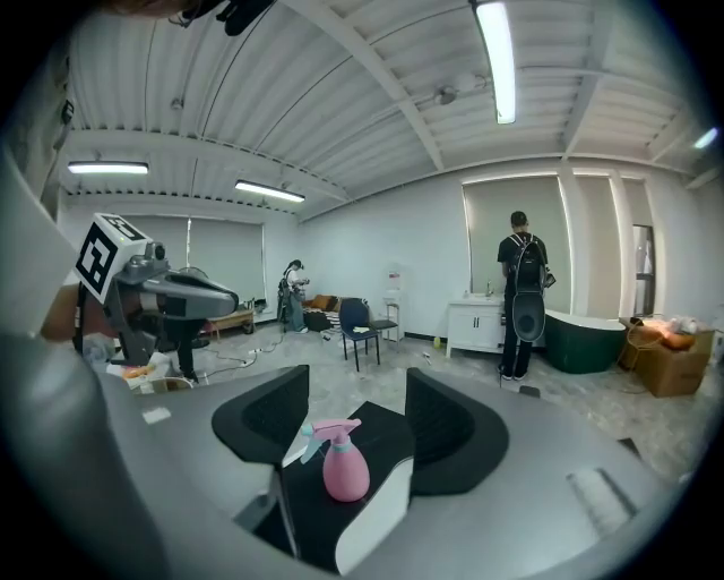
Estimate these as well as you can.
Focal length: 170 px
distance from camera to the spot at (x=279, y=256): 403 cm.
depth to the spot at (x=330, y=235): 373 cm.
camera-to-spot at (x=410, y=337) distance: 280 cm.
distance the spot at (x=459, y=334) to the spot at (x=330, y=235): 316 cm.
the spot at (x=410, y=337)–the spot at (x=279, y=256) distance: 351 cm.
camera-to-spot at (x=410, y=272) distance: 273 cm.
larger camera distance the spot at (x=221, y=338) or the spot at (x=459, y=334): The spot at (x=221, y=338).
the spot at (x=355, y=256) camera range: 336 cm.
